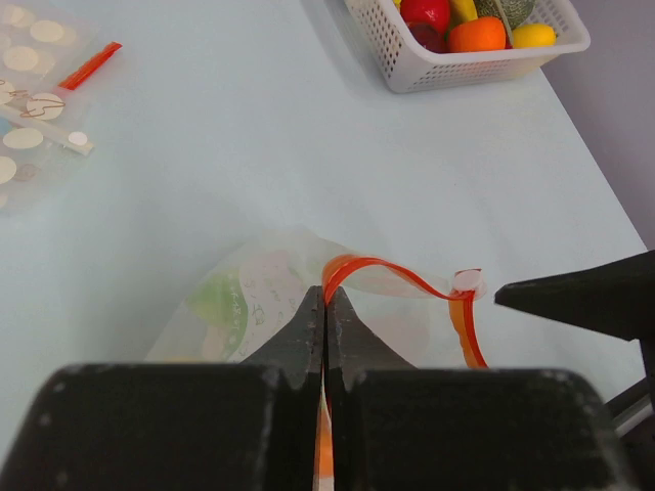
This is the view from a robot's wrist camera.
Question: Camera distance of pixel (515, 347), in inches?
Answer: Looks like 18.5 in.

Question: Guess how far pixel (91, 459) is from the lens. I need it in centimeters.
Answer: I'd estimate 2.9 cm.

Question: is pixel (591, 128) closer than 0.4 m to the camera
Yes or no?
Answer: No.

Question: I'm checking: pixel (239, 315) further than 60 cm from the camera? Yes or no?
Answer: No.

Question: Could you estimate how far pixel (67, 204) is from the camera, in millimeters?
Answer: 365 mm or so.

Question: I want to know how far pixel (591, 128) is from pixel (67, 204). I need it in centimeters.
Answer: Straight line: 79.0 cm.

